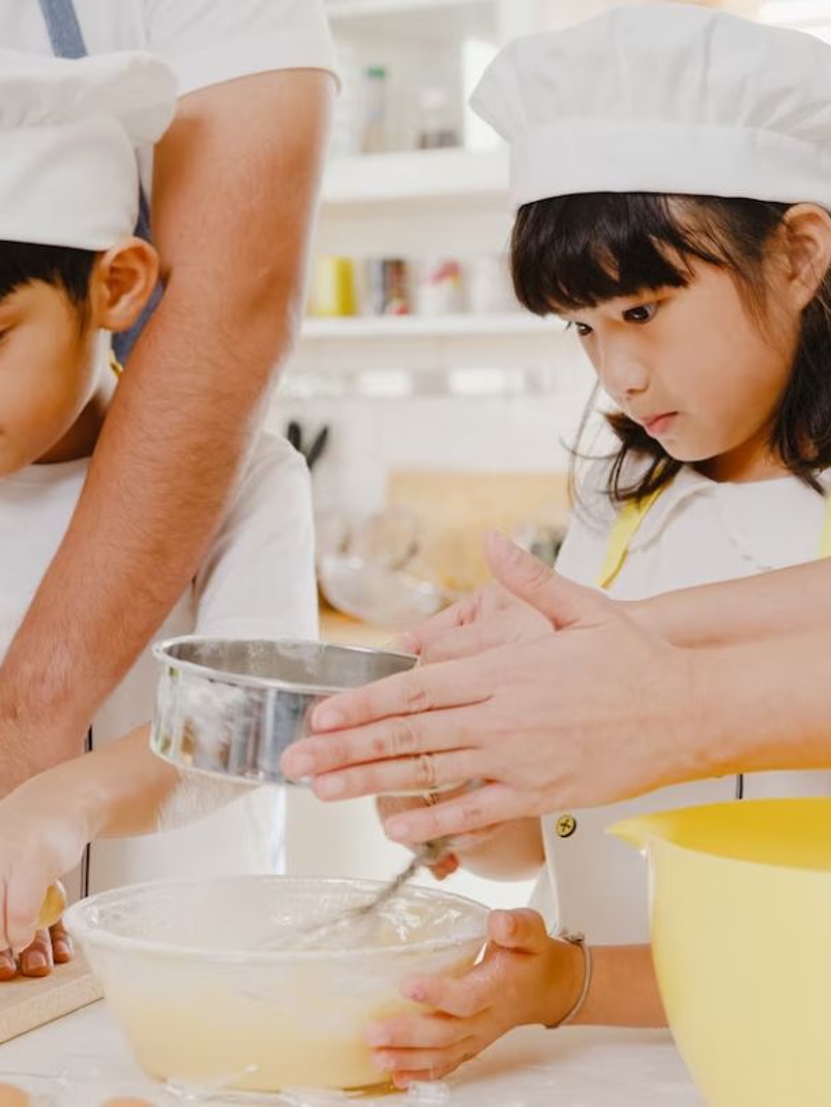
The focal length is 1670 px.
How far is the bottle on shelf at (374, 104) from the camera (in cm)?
332.4
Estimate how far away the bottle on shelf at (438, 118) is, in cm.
324.0
